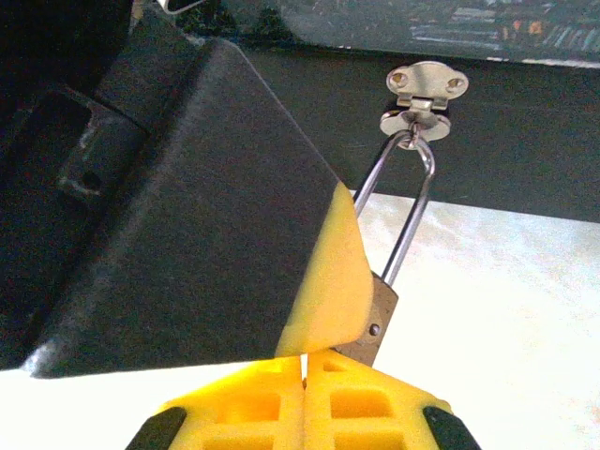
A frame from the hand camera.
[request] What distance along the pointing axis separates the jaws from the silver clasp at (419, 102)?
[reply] That'd be 4.8 centimeters.
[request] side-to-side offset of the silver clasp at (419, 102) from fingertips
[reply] Roughly 3.6 centimeters to the right for the silver clasp at (419, 102).
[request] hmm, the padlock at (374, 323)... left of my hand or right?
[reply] It's right for the padlock at (374, 323).
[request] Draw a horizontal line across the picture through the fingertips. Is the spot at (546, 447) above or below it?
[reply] The spot at (546, 447) appears below the fingertips in the picture.
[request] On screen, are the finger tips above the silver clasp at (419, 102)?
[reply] No.
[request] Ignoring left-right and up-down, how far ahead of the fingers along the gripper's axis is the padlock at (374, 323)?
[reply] The padlock at (374, 323) is 1.0 centimeters ahead.
